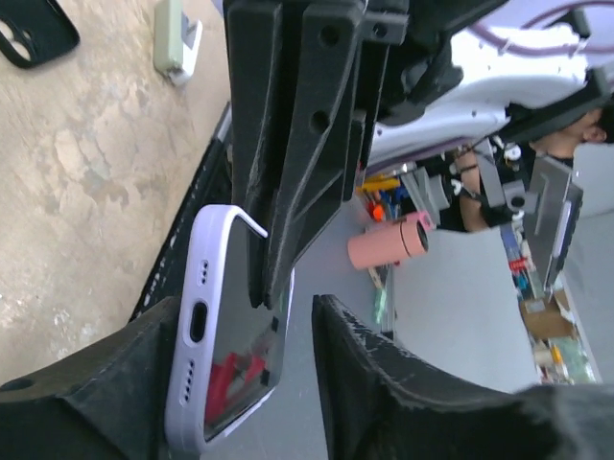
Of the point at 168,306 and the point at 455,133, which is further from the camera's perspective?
the point at 455,133

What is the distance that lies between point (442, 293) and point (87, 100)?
8.960 feet

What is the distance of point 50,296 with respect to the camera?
0.917 ft

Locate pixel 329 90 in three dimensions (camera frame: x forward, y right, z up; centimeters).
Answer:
(16.6, 0.9, 5.6)

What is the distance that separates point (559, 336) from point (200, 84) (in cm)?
273.6

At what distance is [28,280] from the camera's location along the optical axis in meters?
0.27

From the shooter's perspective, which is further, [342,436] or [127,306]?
[127,306]

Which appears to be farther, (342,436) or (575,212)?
(575,212)

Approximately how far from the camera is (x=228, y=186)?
1.600ft

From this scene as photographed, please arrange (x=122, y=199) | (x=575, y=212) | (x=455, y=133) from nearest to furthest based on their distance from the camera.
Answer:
(x=122, y=199)
(x=455, y=133)
(x=575, y=212)

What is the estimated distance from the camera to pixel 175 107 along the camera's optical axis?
46.2 cm

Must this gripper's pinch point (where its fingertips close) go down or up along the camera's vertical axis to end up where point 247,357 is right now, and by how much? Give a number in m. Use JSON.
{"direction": "down", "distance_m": 0.025}

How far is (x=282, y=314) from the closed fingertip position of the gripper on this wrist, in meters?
0.07

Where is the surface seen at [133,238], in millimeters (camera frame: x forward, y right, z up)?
(361, -157, -7)

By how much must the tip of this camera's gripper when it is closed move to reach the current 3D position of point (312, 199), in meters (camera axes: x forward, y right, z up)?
(0.046, 0.022, 0.040)

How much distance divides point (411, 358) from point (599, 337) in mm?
3109

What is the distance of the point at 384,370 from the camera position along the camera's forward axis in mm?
80

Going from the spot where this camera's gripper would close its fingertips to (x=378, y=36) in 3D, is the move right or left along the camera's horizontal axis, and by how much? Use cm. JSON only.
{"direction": "right", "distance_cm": 4.9}

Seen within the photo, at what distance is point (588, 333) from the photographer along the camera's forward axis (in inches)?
103.53

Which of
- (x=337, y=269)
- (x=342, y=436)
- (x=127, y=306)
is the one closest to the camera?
(x=342, y=436)

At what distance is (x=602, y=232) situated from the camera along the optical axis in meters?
2.95

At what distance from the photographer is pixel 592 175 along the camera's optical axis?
2.81 m

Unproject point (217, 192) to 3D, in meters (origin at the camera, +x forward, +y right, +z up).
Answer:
(0.472, -0.105, 0.044)

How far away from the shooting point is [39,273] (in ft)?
0.91

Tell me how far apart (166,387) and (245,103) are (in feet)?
0.39

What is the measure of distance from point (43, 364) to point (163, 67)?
32.8 cm

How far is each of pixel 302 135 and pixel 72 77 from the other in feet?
0.94
